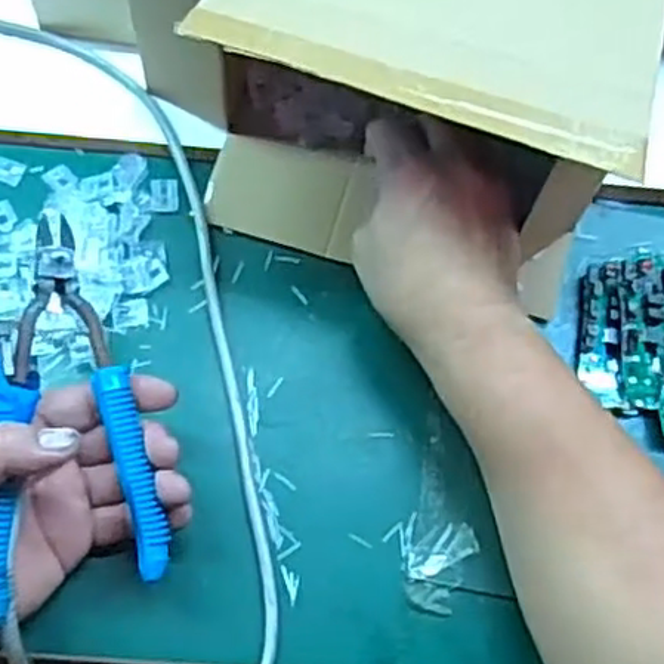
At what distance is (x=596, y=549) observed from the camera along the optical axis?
41.2 cm

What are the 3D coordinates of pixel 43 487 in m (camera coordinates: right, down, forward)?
(-0.144, 0.077, 0.439)

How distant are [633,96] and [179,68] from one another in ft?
0.86

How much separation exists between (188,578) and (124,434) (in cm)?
8.4

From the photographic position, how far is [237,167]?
54.7 centimetres

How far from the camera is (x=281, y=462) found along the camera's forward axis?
0.49m

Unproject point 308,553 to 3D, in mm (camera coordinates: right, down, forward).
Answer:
(-13, 117, 468)

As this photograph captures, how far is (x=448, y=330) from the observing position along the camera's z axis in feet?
1.41

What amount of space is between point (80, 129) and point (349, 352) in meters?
0.23

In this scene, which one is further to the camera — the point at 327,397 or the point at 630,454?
the point at 327,397

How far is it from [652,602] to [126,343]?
0.998ft

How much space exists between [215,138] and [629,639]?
0.36 metres

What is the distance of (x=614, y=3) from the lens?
456 mm

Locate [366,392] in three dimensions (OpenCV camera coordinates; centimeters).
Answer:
(1.9, 3.5, 50.6)

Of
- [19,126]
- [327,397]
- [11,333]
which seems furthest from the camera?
[19,126]

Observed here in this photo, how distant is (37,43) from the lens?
0.57 metres

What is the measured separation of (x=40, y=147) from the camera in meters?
0.55

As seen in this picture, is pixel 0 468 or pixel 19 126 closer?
pixel 0 468

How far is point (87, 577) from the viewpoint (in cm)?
44.5

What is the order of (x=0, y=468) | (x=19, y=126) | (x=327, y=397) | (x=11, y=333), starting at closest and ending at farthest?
(x=0, y=468), (x=11, y=333), (x=327, y=397), (x=19, y=126)

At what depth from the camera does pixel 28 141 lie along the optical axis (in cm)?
55.7

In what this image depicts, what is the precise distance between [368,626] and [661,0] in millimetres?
360

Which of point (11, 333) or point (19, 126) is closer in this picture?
point (11, 333)
